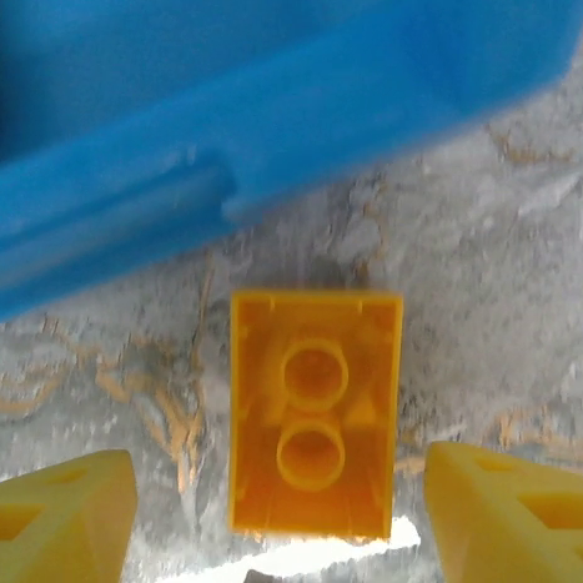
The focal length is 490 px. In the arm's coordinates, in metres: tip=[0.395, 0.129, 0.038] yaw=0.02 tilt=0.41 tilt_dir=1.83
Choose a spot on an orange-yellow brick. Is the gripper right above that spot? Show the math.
Orange-yellow brick: at (312, 408)
Going straight down, the gripper lands at: (280, 464)
Offset right in the picture: about 0.006 m
Offset up in the picture: about 0.012 m
Picture right, in the arm's axes = (cos(yaw), sin(yaw)) = (cos(0.02), sin(0.02)) = (1.000, 0.020)
Picture up, in the arm's axes = (-sin(yaw), cos(yaw)) = (-0.020, 1.000)
Move = offset right * picture right + offset up * picture up = 0.006 * (1.000, 0.020) + 0.012 * (-0.020, 1.000) = (0.006, 0.012) m
New position = tip + move = (0.395, 0.129) + (0.006, 0.012) = (0.401, 0.141) m
Length of the move = sqrt(0.006^2 + 0.012^2) = 0.013 m
Lined up (within 0.02 m)? 0.013 < 0.02, so yes
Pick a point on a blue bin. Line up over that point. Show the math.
Blue bin: at (247, 96)
Going straight down, the gripper lands at: (280, 464)
Offset right in the picture: about 0.001 m
Offset up in the picture: about 0.058 m
Picture right, in the arm's axes = (cos(yaw), sin(yaw)) = (cos(0.02), sin(0.02)) = (1.000, 0.020)
Picture up, in the arm's axes = (-sin(yaw), cos(yaw)) = (-0.020, 1.000)
Move = offset right * picture right + offset up * picture up = 0.001 * (1.000, 0.020) + 0.058 * (-0.020, 1.000) = (0.000, 0.058) m
New position = tip + move = (0.395, 0.129) + (0.000, 0.058) = (0.395, 0.187) m
Length of the move = sqrt(0.000^2 + 0.058^2) = 0.058 m
Lined up to begin with (within 0.02 m)? 0.058 >= 0.02, so no
